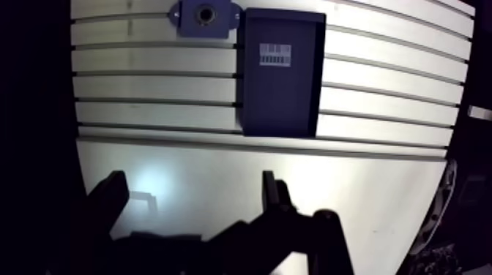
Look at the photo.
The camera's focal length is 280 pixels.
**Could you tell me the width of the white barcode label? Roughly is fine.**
2 inches

